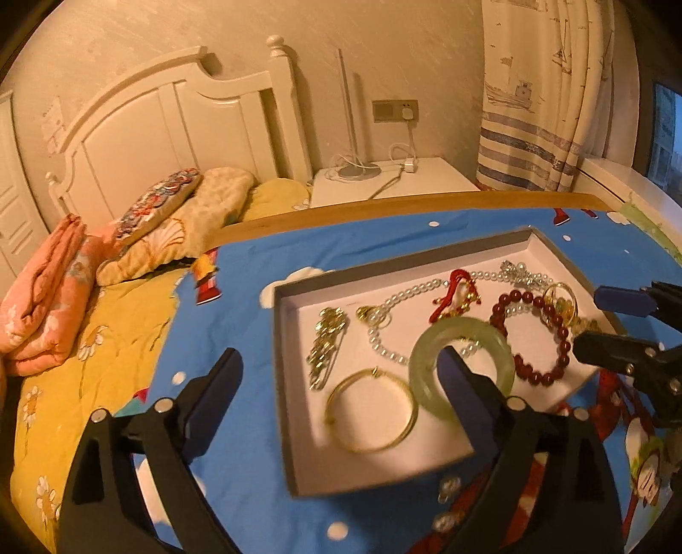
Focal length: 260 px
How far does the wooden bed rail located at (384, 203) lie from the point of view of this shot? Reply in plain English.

In this image, the depth of the wooden bed rail located at (384, 203) is roughly 37.3 cm.

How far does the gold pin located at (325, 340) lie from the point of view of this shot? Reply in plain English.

In this image, the depth of the gold pin located at (325, 340) is roughly 20.8 cm.

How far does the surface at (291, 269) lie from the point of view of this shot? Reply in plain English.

In this image, the depth of the surface at (291, 269) is roughly 28.5 cm.

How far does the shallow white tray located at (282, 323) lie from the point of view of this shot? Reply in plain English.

In this image, the depth of the shallow white tray located at (282, 323) is roughly 21.7 cm.

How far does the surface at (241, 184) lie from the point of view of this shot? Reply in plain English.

In this image, the depth of the surface at (241, 184) is roughly 82.6 cm.

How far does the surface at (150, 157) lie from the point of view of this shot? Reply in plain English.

In this image, the depth of the surface at (150, 157) is roughly 81.3 cm.

